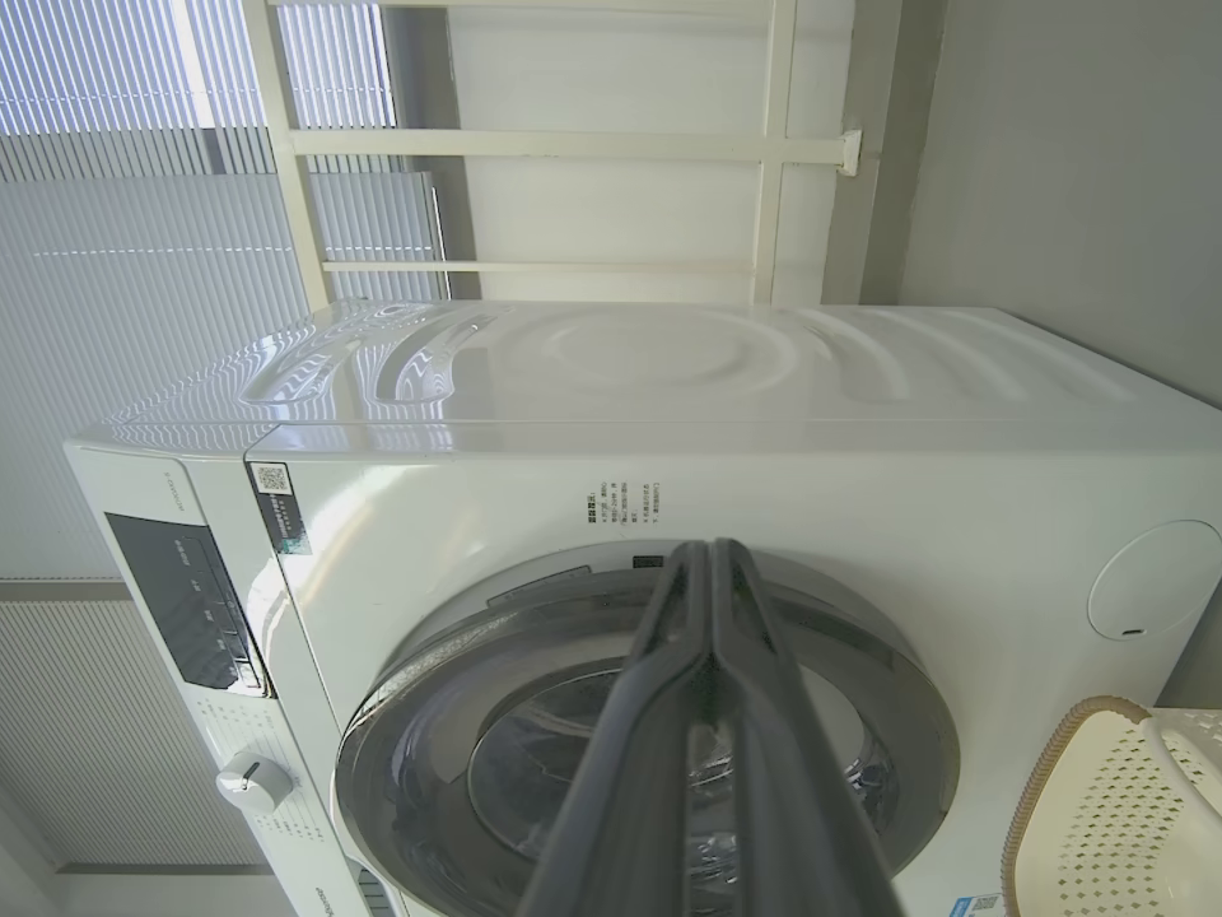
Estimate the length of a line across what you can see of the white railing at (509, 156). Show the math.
True span ≈ 88.7 cm
Edge pixels: (274, 156), (858, 156)
Span in pixels = 858 - 274 = 584 px
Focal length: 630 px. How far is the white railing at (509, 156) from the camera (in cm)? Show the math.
Distance from the camera = focal length * true span / span in pixels = 630 * 88.7 / 584 = 95.7 cm
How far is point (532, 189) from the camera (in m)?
1.041
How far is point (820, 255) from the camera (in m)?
1.142
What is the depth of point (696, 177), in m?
1.049
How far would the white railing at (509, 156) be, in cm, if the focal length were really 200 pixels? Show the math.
Distance from the camera = focal length * true span / span in pixels = 200 * 88.7 / 584 = 30.4 cm
